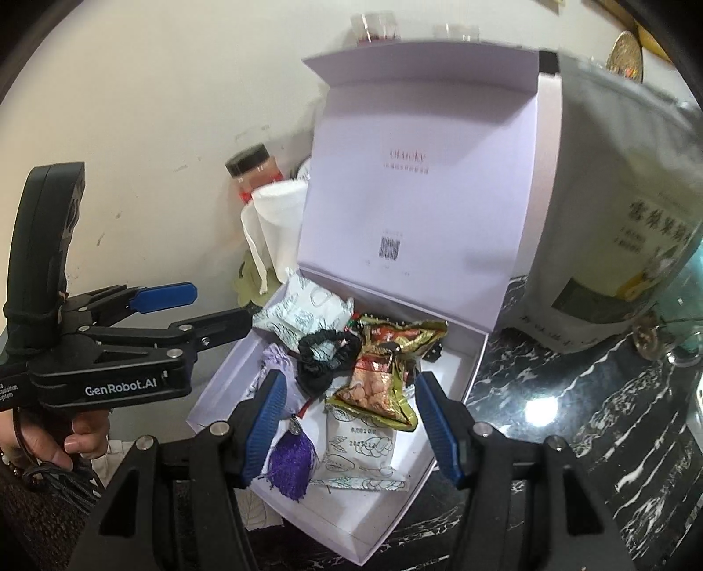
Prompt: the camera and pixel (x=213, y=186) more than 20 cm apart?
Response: yes

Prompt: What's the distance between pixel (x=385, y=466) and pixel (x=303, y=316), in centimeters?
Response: 16.4

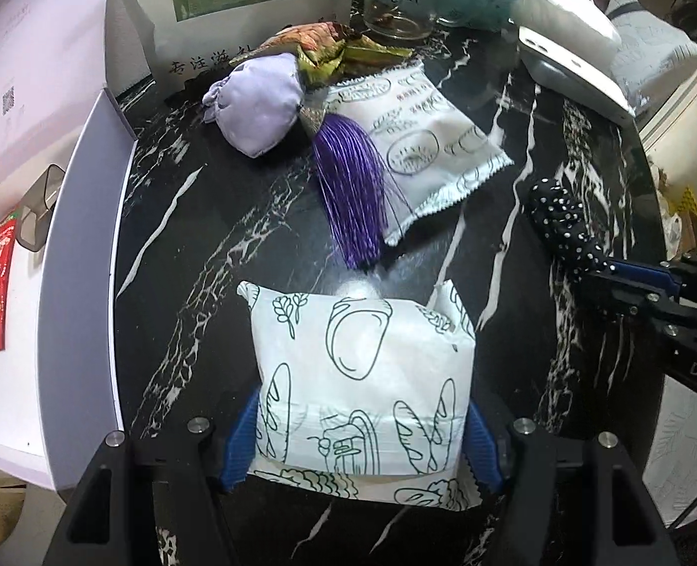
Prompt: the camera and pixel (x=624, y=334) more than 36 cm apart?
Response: no

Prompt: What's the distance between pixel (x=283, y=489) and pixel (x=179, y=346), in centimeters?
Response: 9.0

